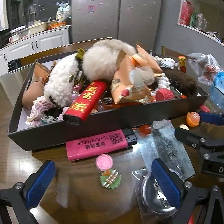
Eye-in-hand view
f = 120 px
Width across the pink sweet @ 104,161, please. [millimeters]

Approx. 18 mm.

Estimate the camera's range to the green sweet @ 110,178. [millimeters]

Approx. 104 mm.

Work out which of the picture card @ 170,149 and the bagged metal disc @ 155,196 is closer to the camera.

The bagged metal disc.

